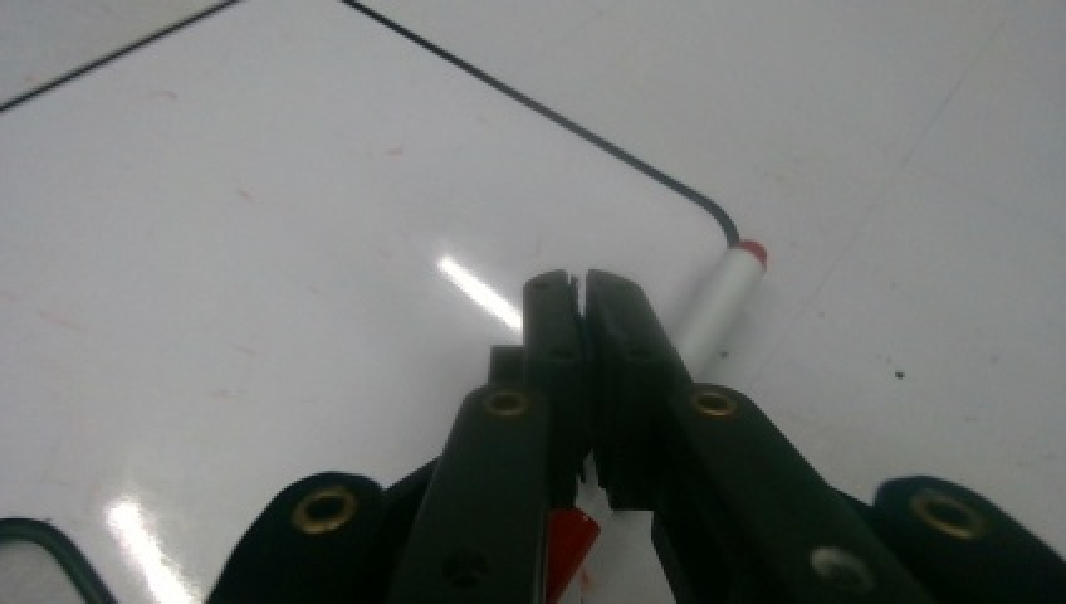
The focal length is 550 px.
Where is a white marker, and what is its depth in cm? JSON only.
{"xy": [700, 333], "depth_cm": 13.1}
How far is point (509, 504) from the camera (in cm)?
5.5
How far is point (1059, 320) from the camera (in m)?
0.14
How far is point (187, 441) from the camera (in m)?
0.12
